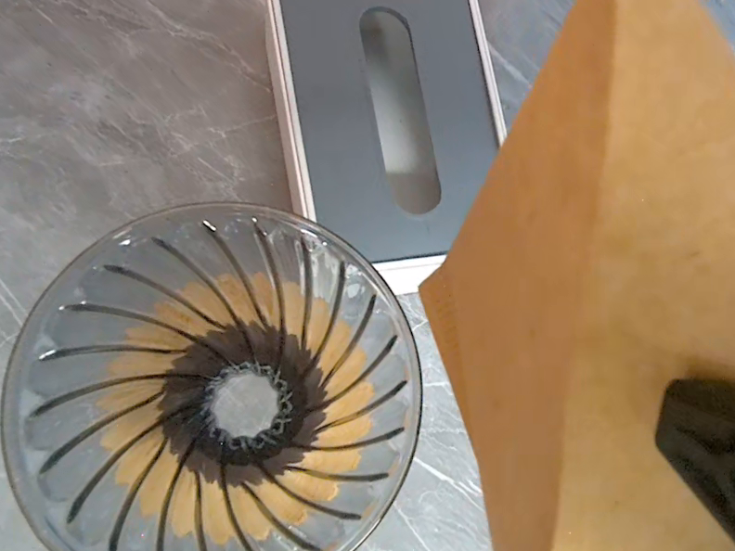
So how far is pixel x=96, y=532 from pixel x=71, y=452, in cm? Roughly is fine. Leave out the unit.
2
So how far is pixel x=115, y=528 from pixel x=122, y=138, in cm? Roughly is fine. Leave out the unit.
26
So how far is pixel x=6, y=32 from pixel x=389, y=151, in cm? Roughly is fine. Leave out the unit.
22
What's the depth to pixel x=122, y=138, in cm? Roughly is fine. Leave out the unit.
41
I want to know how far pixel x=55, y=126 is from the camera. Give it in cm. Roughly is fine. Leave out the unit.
40
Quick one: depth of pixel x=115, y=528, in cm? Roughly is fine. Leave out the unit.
19
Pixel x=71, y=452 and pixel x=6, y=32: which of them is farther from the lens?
pixel x=6, y=32
